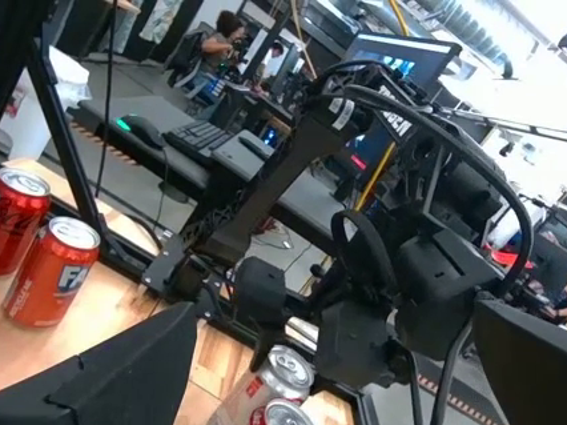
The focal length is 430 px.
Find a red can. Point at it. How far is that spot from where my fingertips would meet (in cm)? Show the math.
Where the fingertips would meet: at (340, 316), depth ≈ 10.9 cm
Red can: at (60, 259), depth ≈ 44.9 cm
Forward = object depth - fingertip depth = 44.9 - 10.9 = 34.0 cm
Right of the fingertips ≈ -26.1 cm
Down from the fingertips ≈ -0.2 cm
Total distance = √(forward² + right² + down²) = √(34.0² + (-26.1)² + (-0.2)²) = 42.9 cm
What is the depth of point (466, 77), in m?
4.748
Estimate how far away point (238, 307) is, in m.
0.358
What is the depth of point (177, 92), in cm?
452.2
